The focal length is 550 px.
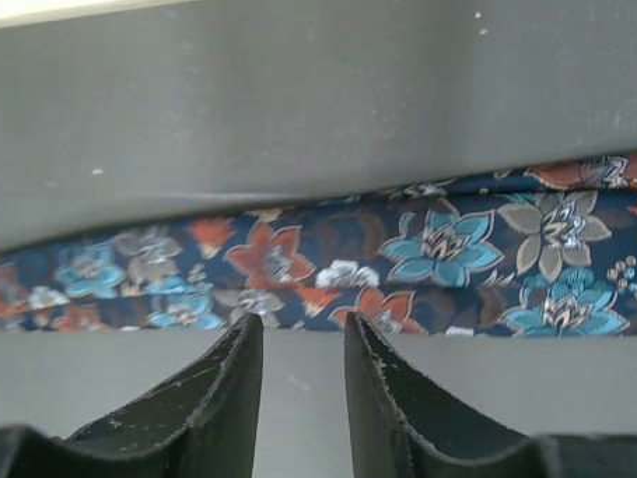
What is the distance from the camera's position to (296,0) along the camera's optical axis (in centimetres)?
18.7

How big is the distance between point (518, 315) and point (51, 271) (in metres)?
0.209

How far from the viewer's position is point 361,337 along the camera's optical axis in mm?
122

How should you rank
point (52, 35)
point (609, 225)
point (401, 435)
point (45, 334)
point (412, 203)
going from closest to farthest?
point (401, 435)
point (609, 225)
point (412, 203)
point (52, 35)
point (45, 334)

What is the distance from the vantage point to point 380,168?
0.654ft

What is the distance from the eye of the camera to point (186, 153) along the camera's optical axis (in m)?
0.225

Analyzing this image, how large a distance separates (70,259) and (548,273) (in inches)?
8.00

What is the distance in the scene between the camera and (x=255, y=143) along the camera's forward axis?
0.212m

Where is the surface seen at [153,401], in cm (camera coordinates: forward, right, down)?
(8.6, -2.6, 2.6)

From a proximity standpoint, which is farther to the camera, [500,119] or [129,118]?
[129,118]

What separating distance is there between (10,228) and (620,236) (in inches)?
10.75

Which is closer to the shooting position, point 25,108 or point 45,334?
point 25,108

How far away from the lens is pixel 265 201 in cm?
22.0

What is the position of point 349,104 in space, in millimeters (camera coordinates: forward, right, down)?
(194, 11, -48)

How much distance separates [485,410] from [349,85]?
0.140 meters

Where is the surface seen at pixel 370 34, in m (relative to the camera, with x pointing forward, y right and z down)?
(0.183, 0.017, -0.068)

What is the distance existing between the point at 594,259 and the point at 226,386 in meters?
0.135

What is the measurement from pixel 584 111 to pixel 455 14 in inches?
1.97

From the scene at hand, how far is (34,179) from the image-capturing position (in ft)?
0.848

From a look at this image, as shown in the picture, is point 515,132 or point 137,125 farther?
point 137,125

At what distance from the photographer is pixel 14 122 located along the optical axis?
0.249m

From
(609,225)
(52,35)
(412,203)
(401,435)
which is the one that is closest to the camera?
(401,435)

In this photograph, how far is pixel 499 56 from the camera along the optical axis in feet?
0.567
